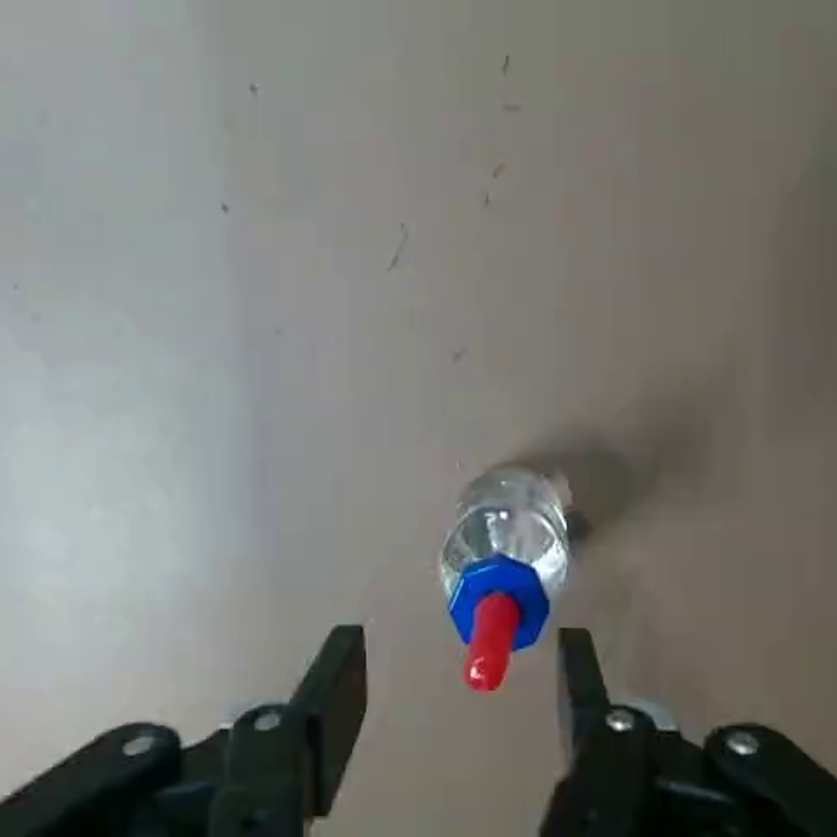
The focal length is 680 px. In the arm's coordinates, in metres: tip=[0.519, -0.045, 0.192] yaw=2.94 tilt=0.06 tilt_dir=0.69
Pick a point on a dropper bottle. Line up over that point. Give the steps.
Dropper bottle: pixel (503, 558)
Going straight down, the gripper lands at: (499, 471)
Gap right in the image ≈ 0.005 m
Gap up in the image ≈ -0.010 m
Image right, in the arm's axes = (cos(yaw), sin(yaw)) = (cos(2.94), sin(2.94)) = (-0.980, 0.200)
Image up, in the arm's axes = (-sin(yaw), cos(yaw)) = (-0.200, -0.980)
Move = gap right × image right + gap up × image up = 0.005 × (-0.980, 0.200) + (-0.010) × (-0.200, -0.980) = (-0.003, 0.011) m
Target = tip + move = (0.519, -0.045) + (-0.003, 0.011) = (0.516, -0.034) m
Distance to move = √((-0.003)² + 0.011²) = 0.011 m
Lined up before moving (within 0.02 m)? 0.011 < 0.02, so yes
